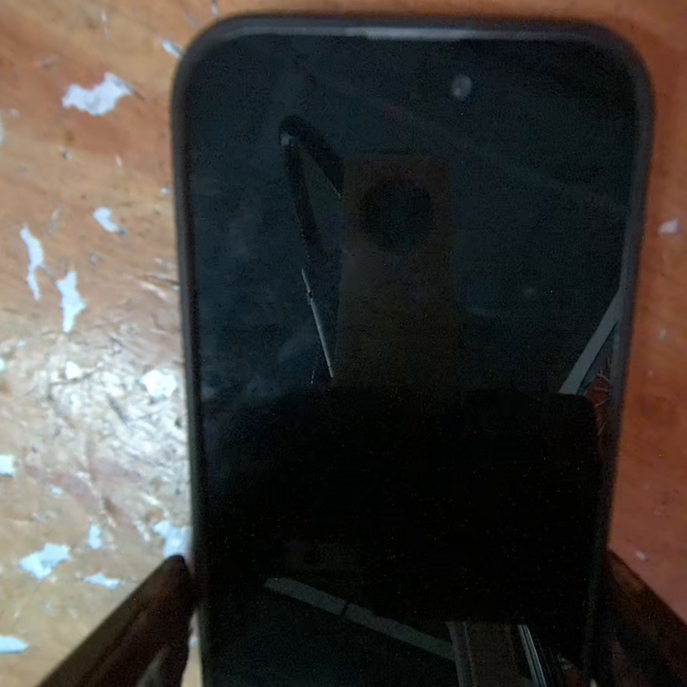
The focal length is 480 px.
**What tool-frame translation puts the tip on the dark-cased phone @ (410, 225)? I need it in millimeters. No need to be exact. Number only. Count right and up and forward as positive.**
(3, 64, 16)

